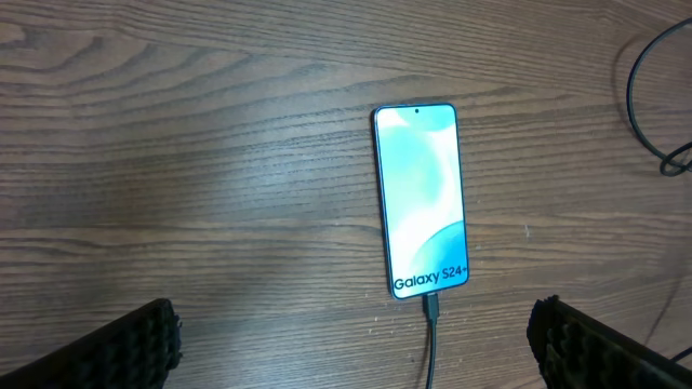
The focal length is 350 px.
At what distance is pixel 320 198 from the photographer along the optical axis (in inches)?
10.67

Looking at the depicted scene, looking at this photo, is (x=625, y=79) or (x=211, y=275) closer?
(x=211, y=275)

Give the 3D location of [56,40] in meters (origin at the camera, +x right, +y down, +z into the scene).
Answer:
(-0.178, -0.095, 0.213)

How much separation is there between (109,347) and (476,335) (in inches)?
12.67

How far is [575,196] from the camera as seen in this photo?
0.354m

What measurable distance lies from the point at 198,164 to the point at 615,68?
1.370 feet

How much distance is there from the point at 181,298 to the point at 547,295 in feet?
1.100

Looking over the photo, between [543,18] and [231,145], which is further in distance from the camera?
[543,18]

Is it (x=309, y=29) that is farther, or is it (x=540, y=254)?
(x=540, y=254)

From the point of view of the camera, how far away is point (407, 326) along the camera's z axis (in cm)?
30.1

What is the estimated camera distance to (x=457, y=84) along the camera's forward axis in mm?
304

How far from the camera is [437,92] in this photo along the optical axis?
0.978 ft

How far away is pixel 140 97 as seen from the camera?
22.9cm

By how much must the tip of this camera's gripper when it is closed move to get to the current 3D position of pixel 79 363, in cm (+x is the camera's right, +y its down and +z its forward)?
(-4.6, -0.4, -3.4)

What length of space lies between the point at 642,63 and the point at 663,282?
0.251 meters

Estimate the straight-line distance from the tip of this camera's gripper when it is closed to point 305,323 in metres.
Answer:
0.191

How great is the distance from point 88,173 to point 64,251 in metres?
0.051

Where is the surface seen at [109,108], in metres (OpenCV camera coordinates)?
(-0.152, -0.056, 0.224)

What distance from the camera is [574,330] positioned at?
79mm

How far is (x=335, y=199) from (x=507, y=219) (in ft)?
0.556

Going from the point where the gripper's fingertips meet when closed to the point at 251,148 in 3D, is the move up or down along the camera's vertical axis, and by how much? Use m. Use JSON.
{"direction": "up", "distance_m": 0.067}

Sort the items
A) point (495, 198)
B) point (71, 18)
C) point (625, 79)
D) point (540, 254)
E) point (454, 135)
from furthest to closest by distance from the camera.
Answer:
point (625, 79)
point (540, 254)
point (495, 198)
point (454, 135)
point (71, 18)

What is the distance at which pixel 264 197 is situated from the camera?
0.257m

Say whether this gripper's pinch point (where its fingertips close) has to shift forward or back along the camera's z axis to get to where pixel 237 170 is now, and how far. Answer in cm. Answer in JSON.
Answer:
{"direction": "forward", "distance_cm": 15.5}

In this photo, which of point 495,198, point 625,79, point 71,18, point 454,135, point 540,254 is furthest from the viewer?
point 625,79

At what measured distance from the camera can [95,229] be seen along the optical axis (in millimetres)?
225

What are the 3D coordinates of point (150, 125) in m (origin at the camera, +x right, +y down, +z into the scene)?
(-0.130, -0.046, 0.232)
